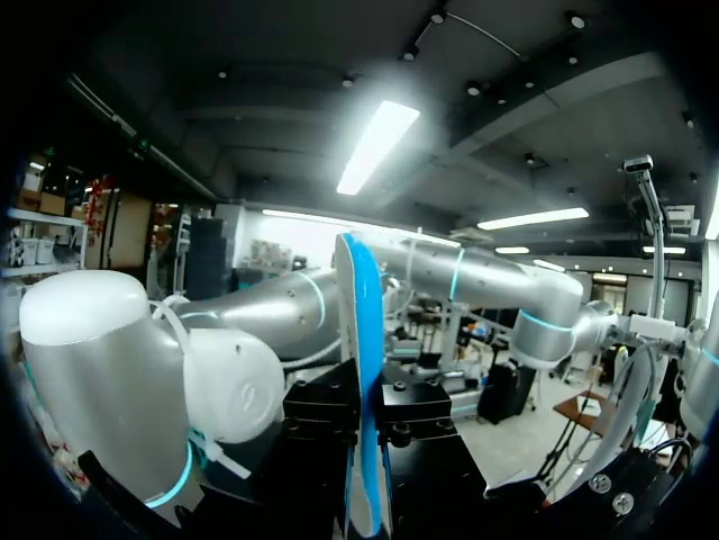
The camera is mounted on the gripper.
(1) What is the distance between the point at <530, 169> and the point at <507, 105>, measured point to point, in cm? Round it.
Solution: around 172 cm
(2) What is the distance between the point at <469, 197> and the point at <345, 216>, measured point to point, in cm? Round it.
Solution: around 253 cm
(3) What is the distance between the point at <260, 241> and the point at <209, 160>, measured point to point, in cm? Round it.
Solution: around 206 cm
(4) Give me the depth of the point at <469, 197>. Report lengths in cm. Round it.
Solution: around 389 cm
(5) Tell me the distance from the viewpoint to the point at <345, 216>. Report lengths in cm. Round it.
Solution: around 489 cm
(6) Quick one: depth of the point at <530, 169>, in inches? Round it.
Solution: around 102 in
